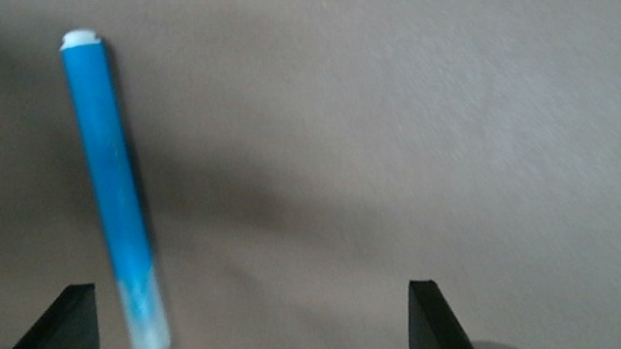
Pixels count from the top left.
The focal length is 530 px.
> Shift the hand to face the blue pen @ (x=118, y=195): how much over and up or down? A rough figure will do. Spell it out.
Left by five centimetres, up by two centimetres
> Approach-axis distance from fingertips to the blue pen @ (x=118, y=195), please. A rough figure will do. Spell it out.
Four centimetres
